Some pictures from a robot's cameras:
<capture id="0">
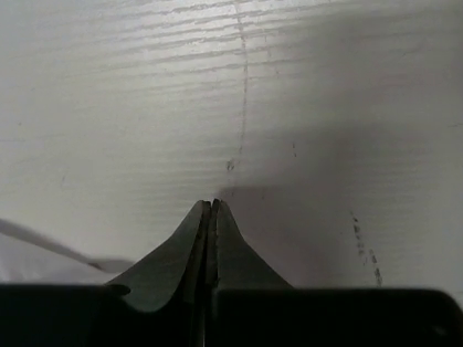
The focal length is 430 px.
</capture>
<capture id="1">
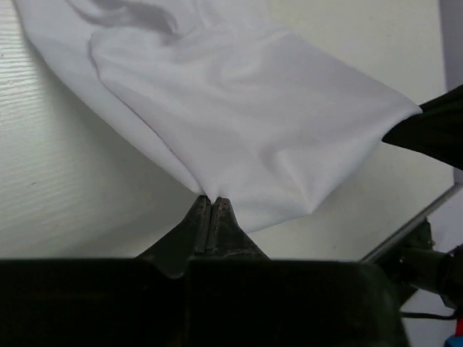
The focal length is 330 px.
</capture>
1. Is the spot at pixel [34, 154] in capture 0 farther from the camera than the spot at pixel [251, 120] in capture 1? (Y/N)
N
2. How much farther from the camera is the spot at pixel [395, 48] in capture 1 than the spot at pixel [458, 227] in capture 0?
0.351 meters
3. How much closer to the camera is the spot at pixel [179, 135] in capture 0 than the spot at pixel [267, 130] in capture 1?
0.077 meters
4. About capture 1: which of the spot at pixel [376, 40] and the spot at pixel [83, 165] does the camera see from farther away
the spot at pixel [376, 40]
